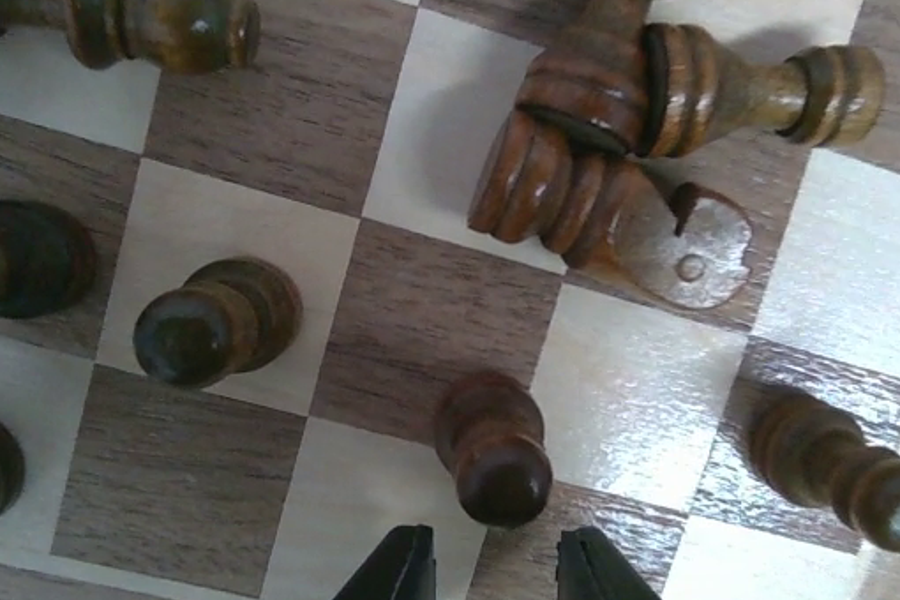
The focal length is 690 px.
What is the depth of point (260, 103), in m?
0.09
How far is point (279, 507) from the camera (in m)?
0.10
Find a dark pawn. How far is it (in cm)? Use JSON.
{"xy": [9, 258], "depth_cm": 7.8}
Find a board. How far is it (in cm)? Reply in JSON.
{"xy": [182, 528], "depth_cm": 10.1}
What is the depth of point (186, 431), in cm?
9.9
